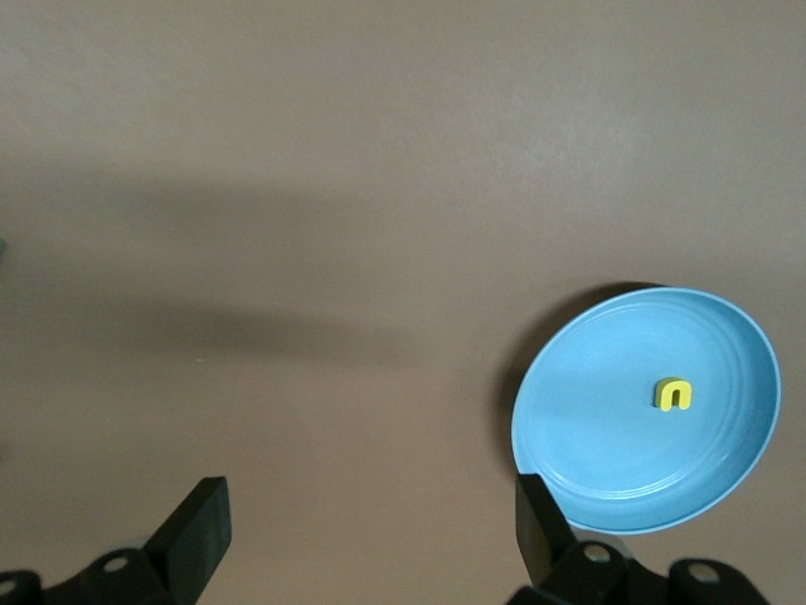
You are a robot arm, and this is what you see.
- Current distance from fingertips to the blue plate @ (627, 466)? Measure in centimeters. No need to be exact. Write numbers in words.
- twenty-nine centimetres
